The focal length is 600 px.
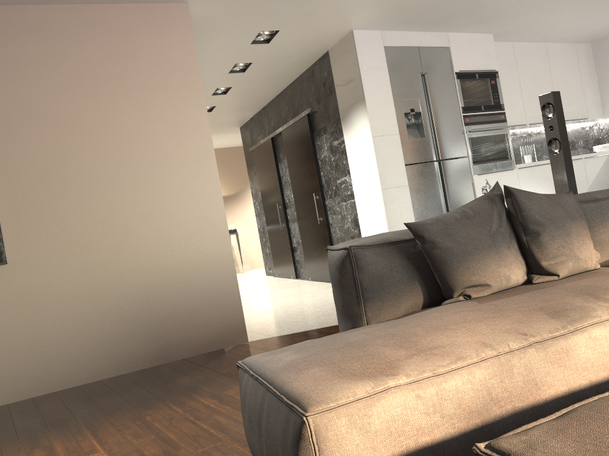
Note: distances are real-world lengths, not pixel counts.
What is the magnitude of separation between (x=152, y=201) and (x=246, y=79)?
10.0 ft

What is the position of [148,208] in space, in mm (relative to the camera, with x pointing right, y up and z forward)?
(-1064, 140, 4237)

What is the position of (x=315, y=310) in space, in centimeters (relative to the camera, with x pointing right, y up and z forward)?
(10, -72, 525)

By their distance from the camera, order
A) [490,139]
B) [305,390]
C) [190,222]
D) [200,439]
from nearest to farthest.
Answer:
[305,390] → [200,439] → [190,222] → [490,139]

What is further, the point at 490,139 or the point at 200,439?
the point at 490,139

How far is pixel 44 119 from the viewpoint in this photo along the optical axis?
13.3 feet

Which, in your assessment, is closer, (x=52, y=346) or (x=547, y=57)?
(x=52, y=346)

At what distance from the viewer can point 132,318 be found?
4.18 metres

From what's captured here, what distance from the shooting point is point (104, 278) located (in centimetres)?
413

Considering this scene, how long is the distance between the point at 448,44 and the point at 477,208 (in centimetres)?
444

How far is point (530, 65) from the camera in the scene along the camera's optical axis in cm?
710

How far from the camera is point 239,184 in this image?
39.8 ft

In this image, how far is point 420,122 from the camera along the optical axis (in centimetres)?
593

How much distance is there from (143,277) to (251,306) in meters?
2.33

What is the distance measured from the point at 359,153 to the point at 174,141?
2.16 m

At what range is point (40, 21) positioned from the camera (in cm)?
408

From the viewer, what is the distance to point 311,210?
24.1ft

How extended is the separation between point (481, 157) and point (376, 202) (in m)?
1.42

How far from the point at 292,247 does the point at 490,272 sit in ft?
21.1

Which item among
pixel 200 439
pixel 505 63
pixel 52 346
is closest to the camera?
pixel 200 439

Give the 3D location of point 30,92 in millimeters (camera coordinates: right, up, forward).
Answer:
(-1760, 883, 4042)

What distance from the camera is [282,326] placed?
4782 mm
